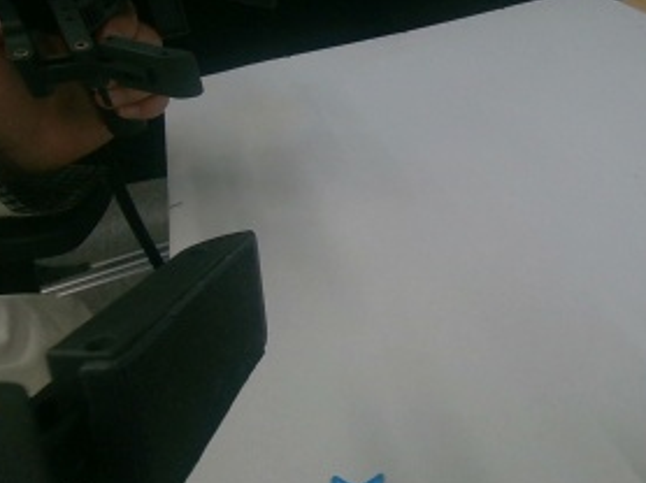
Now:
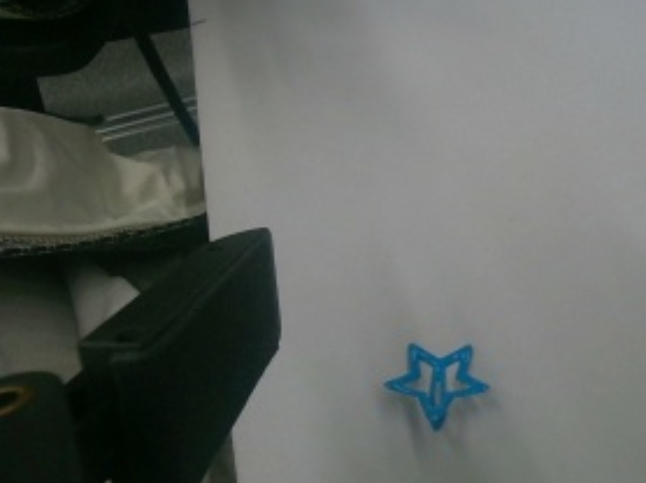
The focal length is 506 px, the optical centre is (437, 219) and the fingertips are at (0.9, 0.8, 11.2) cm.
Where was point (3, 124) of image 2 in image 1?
[6, 309]
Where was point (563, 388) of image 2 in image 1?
out of view
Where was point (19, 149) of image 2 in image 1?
[17, 330]
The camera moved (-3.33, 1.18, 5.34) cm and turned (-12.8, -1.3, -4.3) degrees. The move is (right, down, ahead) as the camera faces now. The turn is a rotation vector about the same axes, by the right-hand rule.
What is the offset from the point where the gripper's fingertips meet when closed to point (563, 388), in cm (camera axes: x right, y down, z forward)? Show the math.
Match in image 1: out of view, so can't triangulate
Depth by eye ≈ 15.8 cm
Right of the camera = (x - centre x) · depth / focal length = (563 - 437) · 15.8 / 506 = 3.9 cm
Down from the camera = (y - centre y) · depth / focal length = (388 - 219) · 15.8 / 506 = 5.3 cm
From the fingertips = (right, down, depth) - fingertips = (3.9, 5.3, 15.8) - (0.9, 0.8, 11.2) = (3.0, 4.5, 4.6) cm
Would closing now pinch that exact spot? no
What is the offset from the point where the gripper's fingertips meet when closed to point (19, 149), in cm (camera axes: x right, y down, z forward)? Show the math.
Match in image 1: (17, 330)
Lens distortion: small
Without the rotation = (17, 330) rotated by (12.8, 1.3, 4.3) degrees = (40, 184)
Disparity in y = 184 - 149 = 35 px
Pixels from centre = 184 - 219 = -35 px
Depth = (focal length · move down - pixels from centre · move ahead) / disparity = (506 · 1.18 - (-35) · 5.34) / 35 = (597.08 - (-186.9)) / 35 = 783.98 / 35 = 22.4 cm
Right of the camera ≈ -18.7 cm
Down from the camera ≈ -3.1 cm
From the fingertips = (right, down, depth) - fingertips = (-18.7, -3.1, 22.4) - (0.9, 0.8, 11.2) = (-19.6, -3.9, 11.2) cm
Would closing now pinch that exact spot? no
